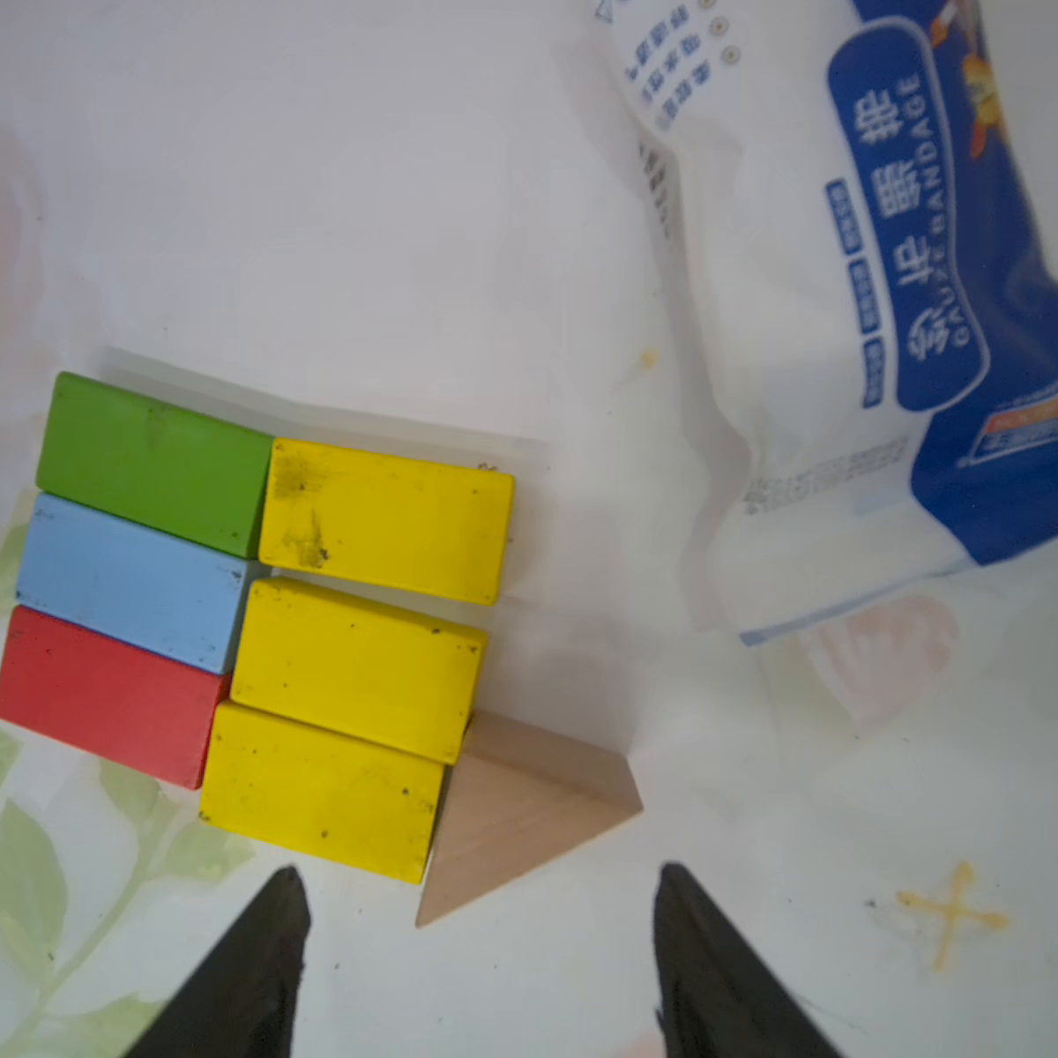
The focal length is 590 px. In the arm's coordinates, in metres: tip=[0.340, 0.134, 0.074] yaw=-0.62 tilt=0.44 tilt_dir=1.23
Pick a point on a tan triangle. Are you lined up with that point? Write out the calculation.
Tan triangle: at (528, 806)
Going straight down, the gripper lands at: (503, 788)
Error right in the image ≈ 0.005 m
Error up in the image ≈ -0.004 m
Image right, in the arm's axes = (cos(yaw), sin(yaw)) = (cos(-0.62), sin(-0.62)) = (0.814, -0.581)
Image up, in the arm's axes = (-sin(yaw), cos(yaw)) = (0.581, 0.814)
Move = error right × image right + error up × image up = 0.005 × (0.814, -0.581) + (-0.004) × (0.581, 0.814) = (0.002, -0.006) m
Target = tip + move = (0.340, 0.134) + (0.002, -0.006) = (0.342, 0.128) m
Distance to move = √(0.002² + (-0.006)²) = 0.006 m
Lined up (within 0.02 m)? 0.006 < 0.02, so yes
